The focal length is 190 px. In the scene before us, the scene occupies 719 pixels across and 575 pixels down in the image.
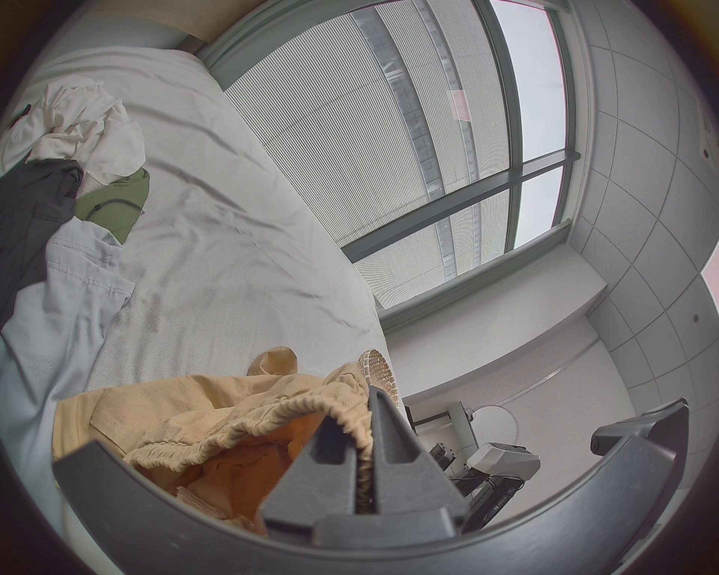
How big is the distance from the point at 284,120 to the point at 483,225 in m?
1.766

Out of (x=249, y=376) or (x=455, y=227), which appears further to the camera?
(x=455, y=227)

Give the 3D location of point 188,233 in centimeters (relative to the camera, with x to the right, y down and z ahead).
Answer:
(-31.4, -10.0, 27.8)

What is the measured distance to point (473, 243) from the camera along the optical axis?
5.522ft

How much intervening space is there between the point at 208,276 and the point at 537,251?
2780 mm

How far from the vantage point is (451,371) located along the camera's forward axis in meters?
1.732

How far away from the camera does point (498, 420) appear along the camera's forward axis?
5.736ft

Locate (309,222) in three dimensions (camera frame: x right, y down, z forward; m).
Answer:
(-0.263, -0.344, 0.986)

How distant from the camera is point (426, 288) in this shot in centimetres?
200.3

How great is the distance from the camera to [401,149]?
1.083 metres

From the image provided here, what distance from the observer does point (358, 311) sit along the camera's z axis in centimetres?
107.9

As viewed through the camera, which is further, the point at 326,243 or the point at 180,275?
the point at 326,243

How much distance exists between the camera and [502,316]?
68.71 inches

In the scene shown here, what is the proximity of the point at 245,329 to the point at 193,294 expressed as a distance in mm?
116

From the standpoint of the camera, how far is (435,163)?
1.176m

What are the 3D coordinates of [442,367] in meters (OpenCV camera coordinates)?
(0.839, 0.809, 1.795)

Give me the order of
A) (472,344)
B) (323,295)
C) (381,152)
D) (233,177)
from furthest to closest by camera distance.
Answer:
(472,344)
(381,152)
(323,295)
(233,177)

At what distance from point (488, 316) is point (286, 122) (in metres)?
2.367

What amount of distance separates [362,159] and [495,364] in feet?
7.475

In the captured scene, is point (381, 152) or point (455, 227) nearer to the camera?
point (381, 152)

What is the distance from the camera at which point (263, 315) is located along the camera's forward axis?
0.393 metres

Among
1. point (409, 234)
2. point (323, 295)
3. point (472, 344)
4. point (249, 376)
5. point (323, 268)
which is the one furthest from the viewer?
point (472, 344)

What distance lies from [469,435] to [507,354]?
950mm
